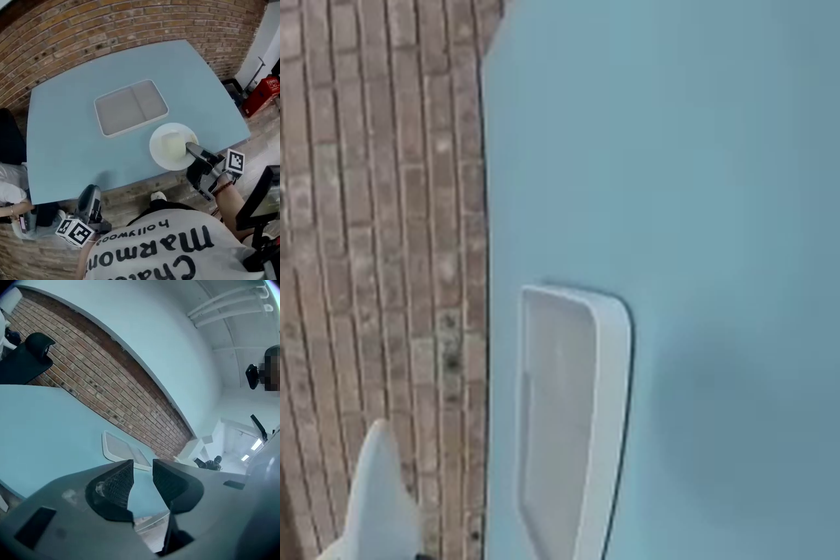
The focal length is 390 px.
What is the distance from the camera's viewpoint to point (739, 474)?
0.674 ft

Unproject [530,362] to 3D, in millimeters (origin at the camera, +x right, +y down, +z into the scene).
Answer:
(-35, 103, 501)

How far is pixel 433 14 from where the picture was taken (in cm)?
76.6

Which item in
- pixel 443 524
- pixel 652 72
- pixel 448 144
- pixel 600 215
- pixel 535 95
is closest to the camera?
pixel 652 72

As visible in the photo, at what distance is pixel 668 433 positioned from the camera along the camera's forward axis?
268 millimetres

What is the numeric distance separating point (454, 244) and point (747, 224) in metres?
0.689

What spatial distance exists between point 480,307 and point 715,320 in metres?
0.676

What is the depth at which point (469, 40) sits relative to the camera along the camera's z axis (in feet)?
2.614

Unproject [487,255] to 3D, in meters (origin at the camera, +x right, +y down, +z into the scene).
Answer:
(-0.149, -0.055, 0.854)

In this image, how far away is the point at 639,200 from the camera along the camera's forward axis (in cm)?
30.7

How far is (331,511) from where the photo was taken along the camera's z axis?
2.577 ft

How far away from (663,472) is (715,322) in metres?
0.112

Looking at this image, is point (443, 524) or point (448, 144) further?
point (443, 524)

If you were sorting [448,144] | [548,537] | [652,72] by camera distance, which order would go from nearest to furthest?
[652,72] < [548,537] < [448,144]

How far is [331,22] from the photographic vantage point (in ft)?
2.279

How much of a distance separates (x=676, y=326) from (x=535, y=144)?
337 millimetres

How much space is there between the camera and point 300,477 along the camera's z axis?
74.8 centimetres

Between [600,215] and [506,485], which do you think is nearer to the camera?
[600,215]

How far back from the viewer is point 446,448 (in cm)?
87.0

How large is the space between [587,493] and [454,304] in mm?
601

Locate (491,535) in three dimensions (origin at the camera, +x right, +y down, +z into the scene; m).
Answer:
(-0.134, 0.635, 0.863)

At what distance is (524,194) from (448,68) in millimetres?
417
